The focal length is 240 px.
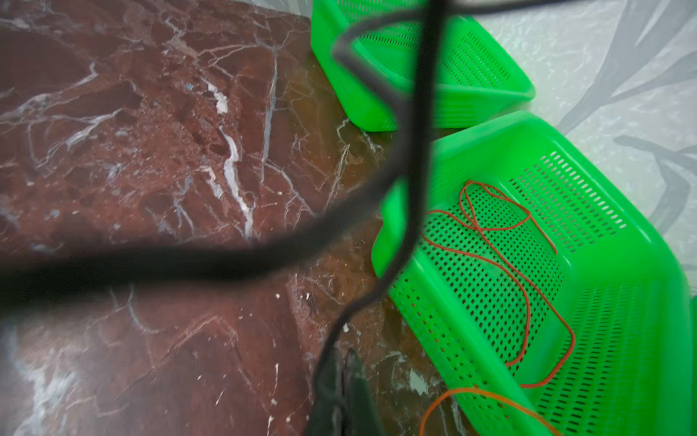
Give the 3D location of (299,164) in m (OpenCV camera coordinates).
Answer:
(-0.046, -0.060, 0.282)

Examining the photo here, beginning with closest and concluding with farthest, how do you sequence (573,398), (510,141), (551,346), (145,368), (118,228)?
1. (145,368)
2. (118,228)
3. (573,398)
4. (551,346)
5. (510,141)

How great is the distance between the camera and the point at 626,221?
0.325 m

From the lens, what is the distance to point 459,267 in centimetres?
28.9

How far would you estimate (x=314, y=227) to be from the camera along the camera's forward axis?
25.0 cm

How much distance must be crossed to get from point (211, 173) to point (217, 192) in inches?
0.84

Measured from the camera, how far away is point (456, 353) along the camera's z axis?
17.4 cm

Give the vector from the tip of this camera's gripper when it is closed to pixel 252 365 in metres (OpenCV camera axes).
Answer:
(-0.062, 0.049, 0.085)

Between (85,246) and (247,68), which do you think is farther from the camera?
(247,68)

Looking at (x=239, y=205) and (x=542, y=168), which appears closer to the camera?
(x=239, y=205)

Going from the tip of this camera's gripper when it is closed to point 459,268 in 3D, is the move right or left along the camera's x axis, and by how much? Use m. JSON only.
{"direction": "right", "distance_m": 0.142}

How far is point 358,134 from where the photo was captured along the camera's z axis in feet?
1.134

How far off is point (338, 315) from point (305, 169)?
15.2cm

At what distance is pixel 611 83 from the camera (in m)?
0.364

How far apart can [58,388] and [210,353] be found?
0.078 meters

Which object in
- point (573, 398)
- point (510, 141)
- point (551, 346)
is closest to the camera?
point (573, 398)

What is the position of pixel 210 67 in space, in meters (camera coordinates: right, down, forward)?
(-0.159, -0.176, 0.302)

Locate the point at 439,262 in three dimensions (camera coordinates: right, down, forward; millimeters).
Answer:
(115, 46, 281)

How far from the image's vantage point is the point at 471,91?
307 mm

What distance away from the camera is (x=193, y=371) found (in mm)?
166

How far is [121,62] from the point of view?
0.259m

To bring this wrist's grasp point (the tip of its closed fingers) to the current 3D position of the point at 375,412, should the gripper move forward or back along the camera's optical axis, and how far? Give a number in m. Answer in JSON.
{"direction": "back", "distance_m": 0.029}

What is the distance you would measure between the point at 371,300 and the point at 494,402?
4.37 inches

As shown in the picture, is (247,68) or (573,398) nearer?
(573,398)

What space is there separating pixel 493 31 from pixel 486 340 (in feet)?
1.884

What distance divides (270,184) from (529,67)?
0.505 meters

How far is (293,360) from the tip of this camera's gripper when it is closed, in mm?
114
